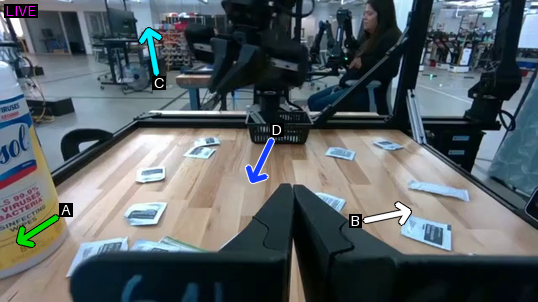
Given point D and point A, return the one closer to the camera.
Should be point A.
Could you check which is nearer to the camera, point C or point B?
Should be point B.
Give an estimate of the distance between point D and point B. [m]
Around 0.256 m.
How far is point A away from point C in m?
It's about 4.683 m.
